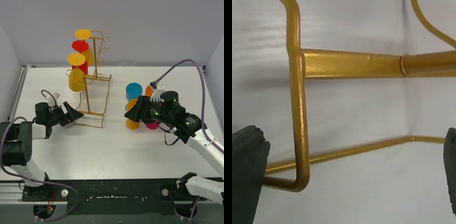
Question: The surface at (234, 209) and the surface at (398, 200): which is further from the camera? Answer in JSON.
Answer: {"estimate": "surface at (398, 200)"}

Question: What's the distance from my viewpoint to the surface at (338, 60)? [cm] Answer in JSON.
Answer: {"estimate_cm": 18}

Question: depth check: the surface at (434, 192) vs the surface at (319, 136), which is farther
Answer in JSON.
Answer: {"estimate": "surface at (434, 192)"}

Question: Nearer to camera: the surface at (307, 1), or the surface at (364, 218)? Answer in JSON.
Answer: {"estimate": "surface at (307, 1)"}

